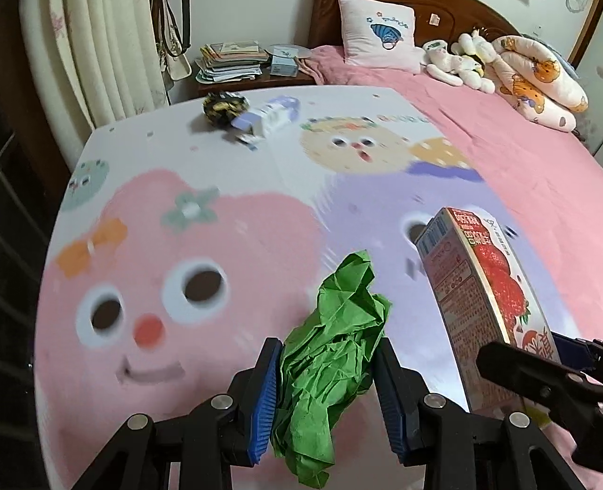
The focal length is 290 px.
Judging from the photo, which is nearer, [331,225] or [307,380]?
[307,380]

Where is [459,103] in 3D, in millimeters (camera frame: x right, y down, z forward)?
(617, -591, 940)

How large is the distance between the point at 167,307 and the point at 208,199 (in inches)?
5.52

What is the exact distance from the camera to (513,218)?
0.354 meters

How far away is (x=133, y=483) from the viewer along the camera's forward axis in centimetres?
4.0

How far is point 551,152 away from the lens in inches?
35.26

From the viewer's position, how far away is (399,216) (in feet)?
1.088

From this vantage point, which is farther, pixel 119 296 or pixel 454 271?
pixel 119 296

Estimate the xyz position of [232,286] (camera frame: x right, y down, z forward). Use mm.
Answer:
(-65, 38, 265)

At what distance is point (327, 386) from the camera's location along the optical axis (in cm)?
9.4

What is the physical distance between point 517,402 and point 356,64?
1.234m

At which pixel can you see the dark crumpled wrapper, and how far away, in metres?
(222, 107), 0.390 metres

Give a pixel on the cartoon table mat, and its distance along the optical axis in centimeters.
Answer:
(163,246), 28.8 centimeters

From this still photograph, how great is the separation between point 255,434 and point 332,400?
3.6 cm

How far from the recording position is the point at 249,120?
38.7 cm

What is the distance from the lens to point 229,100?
0.397 metres

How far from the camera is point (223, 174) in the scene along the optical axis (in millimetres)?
359

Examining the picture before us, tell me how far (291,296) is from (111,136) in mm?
464

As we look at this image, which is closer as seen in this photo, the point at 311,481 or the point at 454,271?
the point at 311,481

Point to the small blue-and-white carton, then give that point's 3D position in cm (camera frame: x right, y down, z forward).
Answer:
(269, 116), at (-5.0, -18.9, 39.7)
